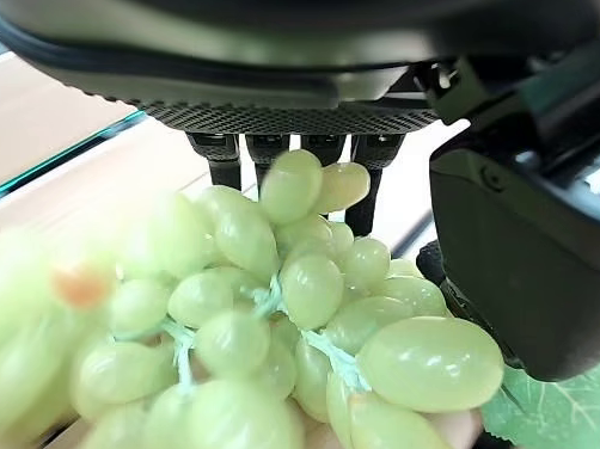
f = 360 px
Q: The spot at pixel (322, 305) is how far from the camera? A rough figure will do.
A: 9cm
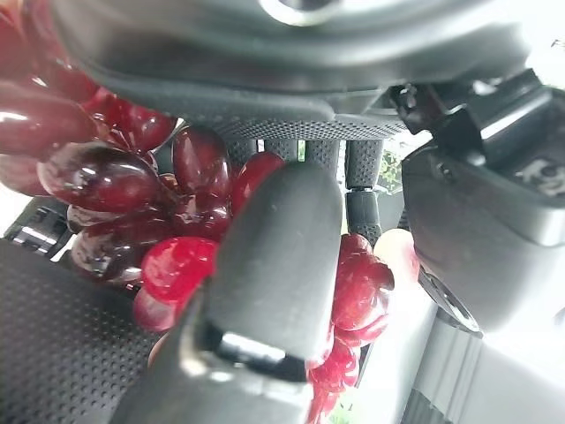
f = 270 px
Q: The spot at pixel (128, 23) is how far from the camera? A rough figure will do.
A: 4cm
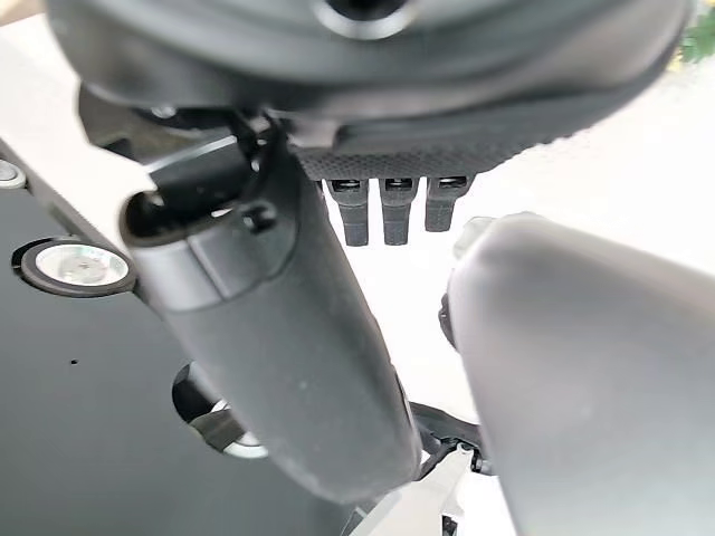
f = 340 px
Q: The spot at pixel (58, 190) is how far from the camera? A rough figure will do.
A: 78cm
